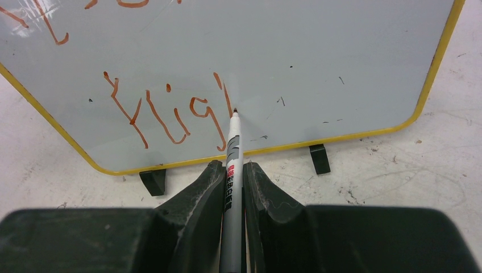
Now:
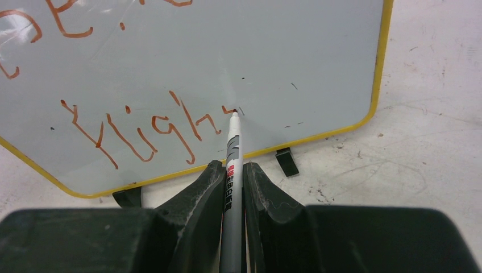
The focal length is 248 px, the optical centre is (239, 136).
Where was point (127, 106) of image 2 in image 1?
[168, 84]
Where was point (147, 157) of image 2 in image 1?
[178, 140]
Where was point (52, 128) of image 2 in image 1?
[90, 100]
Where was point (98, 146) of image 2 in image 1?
[132, 123]
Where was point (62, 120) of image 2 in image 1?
[102, 93]
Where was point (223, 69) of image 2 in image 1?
[273, 55]
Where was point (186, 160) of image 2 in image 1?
[216, 146]
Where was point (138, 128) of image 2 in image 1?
[175, 108]
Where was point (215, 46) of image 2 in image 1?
[269, 30]
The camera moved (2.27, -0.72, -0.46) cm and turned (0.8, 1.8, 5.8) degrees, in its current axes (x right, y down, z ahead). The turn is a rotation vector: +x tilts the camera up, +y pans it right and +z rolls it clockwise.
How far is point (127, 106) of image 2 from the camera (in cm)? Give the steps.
Match in image 1: (168, 84)
Lens distortion: small
With the camera's turn undone = (168, 84) rotated by (-0.8, -1.8, -5.8) degrees = (155, 95)
Parallax in x = 155 - 127 = 28 px
Pixels from centre = 155 - 239 = -84 px
Depth = (focal length * move right - pixels from centre * move ahead) / parallax = (248 * 2.27 - (-84) * (-0.46)) / 28 = (562.96 - 38.64) / 28 = 524.32 / 28 = 18.7 cm
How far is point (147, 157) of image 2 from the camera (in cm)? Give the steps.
Match in image 1: (178, 140)
Lens distortion: small
With the camera's turn undone = (178, 140) rotated by (-0.8, -1.8, -5.8) degrees = (171, 150)
Parallax in x = 171 - 147 = 24 px
Pixels from centre = 171 - 239 = -68 px
Depth = (focal length * move right - pixels from centre * move ahead) / parallax = (248 * 2.27 - (-68) * (-0.46)) / 24 = (562.96 - 31.28) / 24 = 531.68 / 24 = 22.2 cm
